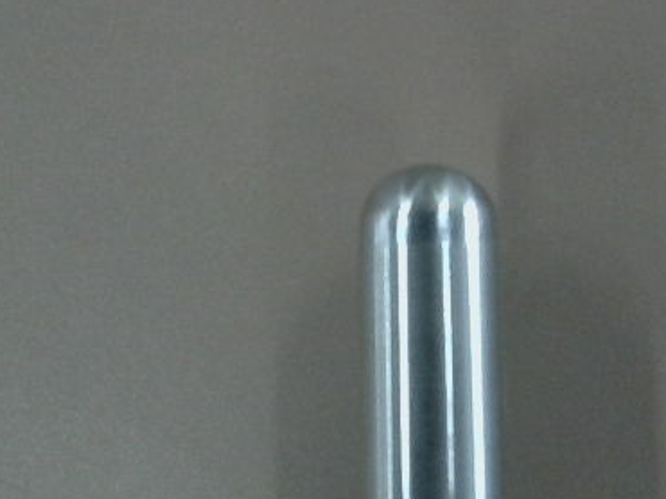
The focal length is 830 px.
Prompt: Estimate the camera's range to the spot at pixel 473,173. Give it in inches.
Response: 7.0 inches, roughly.

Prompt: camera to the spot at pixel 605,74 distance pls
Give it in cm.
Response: Estimated at 17.0 centimeters.

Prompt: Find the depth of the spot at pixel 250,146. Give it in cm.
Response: It's about 18.6 centimeters away.

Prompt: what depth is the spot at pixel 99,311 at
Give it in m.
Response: Roughly 0.197 meters.

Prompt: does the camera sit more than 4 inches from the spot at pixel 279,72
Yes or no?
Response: Yes.

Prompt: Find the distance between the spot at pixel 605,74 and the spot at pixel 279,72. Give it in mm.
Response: About 70 millimeters, straight-line.

